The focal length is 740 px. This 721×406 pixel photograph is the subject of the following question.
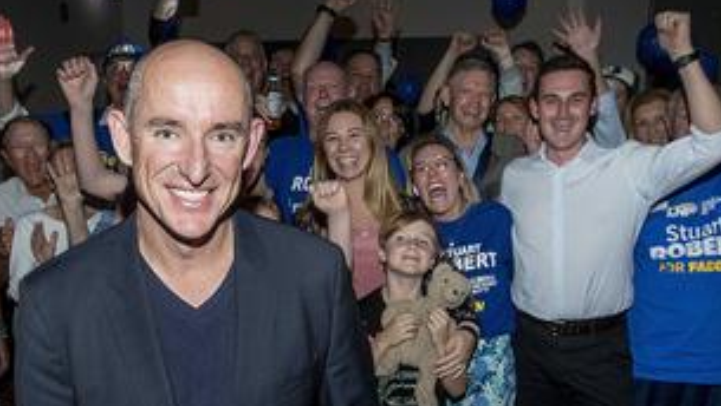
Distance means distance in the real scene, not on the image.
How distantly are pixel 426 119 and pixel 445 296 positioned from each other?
124 inches

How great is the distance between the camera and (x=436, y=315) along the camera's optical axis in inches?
84.2

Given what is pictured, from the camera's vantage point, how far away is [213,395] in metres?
1.30

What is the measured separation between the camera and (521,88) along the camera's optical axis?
4277 mm

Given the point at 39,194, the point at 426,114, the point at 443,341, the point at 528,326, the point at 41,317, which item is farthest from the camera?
the point at 426,114

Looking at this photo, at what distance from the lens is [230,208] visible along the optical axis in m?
1.37

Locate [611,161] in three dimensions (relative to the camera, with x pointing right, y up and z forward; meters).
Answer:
(0.82, 0.13, 2.41)

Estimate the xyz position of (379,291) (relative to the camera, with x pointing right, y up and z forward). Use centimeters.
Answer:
(6, -28, 229)

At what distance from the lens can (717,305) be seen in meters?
2.35

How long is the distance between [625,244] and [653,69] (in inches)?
109

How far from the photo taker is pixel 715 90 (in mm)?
2219

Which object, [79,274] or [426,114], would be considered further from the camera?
[426,114]

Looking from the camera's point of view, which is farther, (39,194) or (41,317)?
(39,194)

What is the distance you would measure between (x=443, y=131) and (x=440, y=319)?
1.83m

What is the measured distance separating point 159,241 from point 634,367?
70.3 inches

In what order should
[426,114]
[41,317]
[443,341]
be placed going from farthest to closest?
[426,114]
[443,341]
[41,317]

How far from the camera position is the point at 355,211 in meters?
2.56

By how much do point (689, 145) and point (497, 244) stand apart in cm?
67

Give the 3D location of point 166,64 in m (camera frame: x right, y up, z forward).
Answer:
(-0.32, 0.22, 1.28)

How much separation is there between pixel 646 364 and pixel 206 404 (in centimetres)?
170

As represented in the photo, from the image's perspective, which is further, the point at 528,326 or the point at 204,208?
the point at 528,326

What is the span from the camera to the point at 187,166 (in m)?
1.27

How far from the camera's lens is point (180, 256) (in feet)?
4.42
